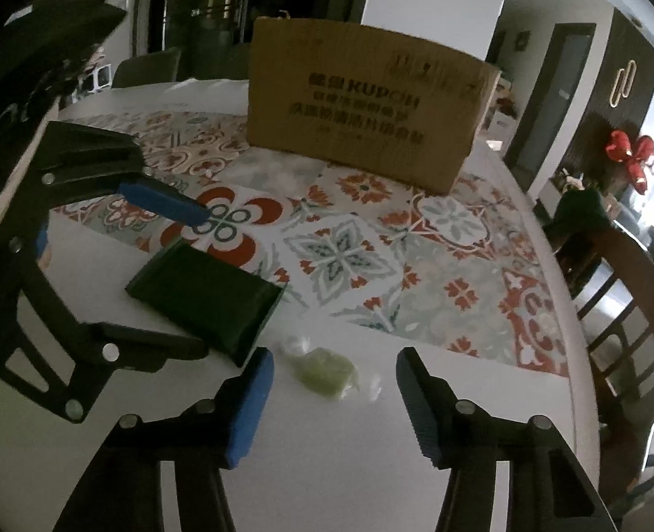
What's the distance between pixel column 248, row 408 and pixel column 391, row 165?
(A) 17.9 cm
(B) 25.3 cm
B
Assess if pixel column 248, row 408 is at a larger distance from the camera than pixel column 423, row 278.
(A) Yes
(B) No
B
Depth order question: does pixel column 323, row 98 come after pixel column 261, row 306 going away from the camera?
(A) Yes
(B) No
A
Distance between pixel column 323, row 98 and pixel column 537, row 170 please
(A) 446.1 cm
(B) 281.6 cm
B
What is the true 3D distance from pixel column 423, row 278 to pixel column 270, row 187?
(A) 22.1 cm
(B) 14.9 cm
B
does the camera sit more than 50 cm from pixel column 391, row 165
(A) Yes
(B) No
B
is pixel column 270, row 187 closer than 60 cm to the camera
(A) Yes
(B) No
A
